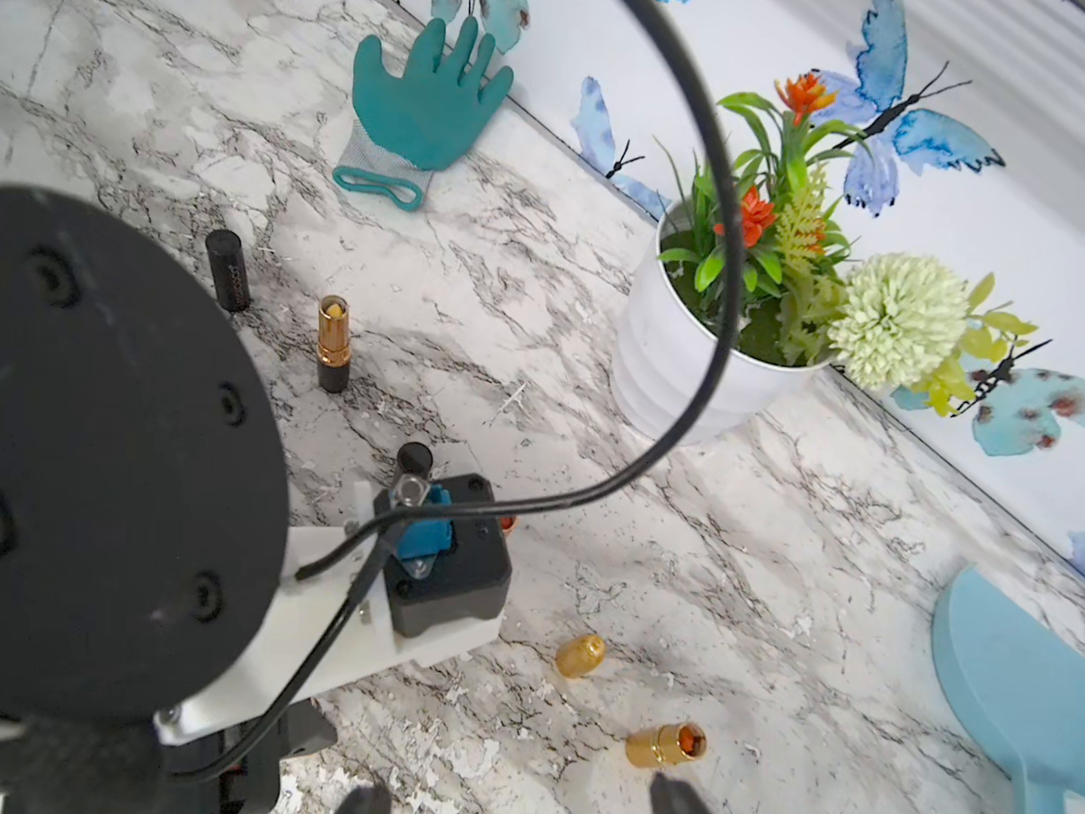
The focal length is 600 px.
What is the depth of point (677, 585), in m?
0.387
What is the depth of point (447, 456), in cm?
38.3
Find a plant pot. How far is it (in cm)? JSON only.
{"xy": [664, 350], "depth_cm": 35.1}
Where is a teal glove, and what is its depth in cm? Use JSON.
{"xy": [424, 113], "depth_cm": 49.8}
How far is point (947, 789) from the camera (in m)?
0.377
